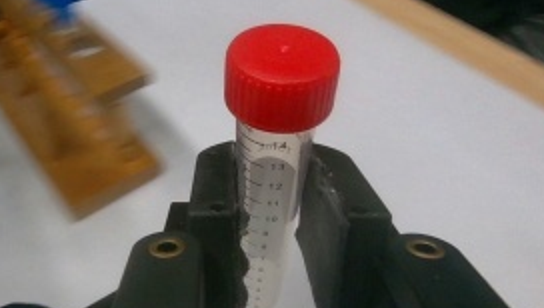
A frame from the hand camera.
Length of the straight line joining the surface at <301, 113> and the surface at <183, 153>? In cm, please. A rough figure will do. Roughly 25 cm in a straight line.
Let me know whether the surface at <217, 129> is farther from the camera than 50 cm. no
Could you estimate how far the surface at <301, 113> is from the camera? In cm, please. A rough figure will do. Somewhere near 7 cm.
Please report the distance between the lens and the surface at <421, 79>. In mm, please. 397 mm or so.
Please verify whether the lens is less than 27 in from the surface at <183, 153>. yes
